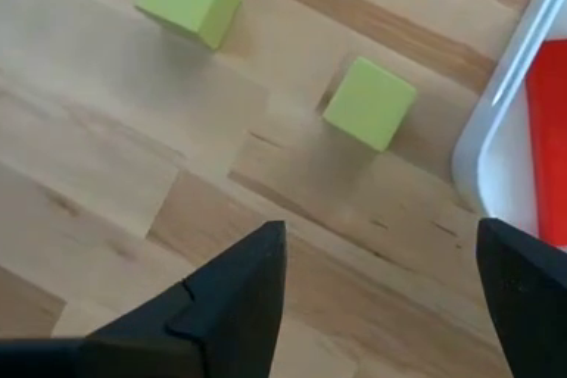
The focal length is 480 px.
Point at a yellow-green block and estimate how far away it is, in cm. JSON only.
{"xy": [370, 103], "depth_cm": 20.6}
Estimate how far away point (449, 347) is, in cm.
23.5
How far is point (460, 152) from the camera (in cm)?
21.4
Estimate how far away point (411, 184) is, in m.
0.237
